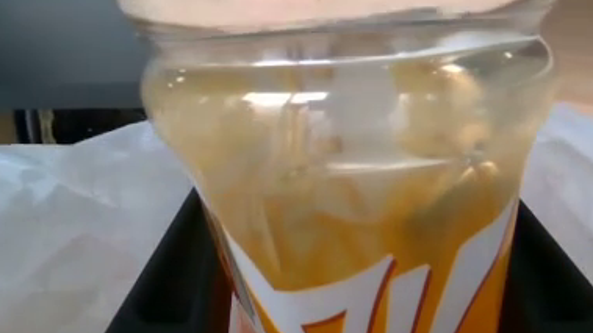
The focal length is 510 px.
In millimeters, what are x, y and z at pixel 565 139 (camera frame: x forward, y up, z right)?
(155, 8, 82)

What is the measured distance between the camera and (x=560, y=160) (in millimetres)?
155

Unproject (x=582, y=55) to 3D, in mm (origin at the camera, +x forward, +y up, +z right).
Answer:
(314, 68, 176)

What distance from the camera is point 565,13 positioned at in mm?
306

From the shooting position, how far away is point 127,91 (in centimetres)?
31.7

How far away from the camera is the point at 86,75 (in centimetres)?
32.1

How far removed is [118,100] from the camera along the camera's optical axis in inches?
12.58

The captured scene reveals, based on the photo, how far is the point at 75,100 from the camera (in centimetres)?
32.7

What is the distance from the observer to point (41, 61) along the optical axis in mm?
326

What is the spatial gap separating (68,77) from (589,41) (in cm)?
32.0

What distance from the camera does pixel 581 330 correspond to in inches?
2.95

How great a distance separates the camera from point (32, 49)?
1.069 ft

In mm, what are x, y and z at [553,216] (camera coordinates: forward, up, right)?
(157, -16, 79)
